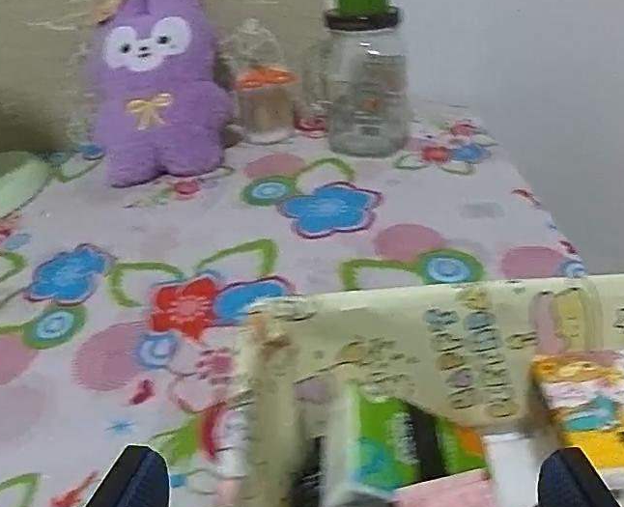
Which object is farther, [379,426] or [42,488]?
[42,488]

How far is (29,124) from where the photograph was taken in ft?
2.273

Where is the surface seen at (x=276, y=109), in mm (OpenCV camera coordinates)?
(-39, -155, 628)

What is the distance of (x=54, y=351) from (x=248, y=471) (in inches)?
10.29

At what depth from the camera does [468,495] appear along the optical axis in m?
0.205

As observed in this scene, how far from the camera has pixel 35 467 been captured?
297mm

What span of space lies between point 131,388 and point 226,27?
46.1cm

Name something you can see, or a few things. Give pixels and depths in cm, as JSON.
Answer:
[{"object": "green packet", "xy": [386, 451], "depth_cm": 21.3}, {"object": "yellow carton", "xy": [599, 403], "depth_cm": 20.5}]

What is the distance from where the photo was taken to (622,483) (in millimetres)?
174

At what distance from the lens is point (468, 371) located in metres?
0.247

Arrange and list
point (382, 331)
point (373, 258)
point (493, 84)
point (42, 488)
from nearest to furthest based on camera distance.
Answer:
point (382, 331) < point (42, 488) < point (373, 258) < point (493, 84)

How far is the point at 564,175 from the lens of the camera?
0.772 meters

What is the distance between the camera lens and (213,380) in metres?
0.346

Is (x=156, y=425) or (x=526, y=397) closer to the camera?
(x=526, y=397)

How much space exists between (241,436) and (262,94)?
0.483m

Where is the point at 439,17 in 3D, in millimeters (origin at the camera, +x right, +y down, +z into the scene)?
(145, -281, 655)

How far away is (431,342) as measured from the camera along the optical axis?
24.0 cm

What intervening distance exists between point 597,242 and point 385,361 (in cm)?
71.7
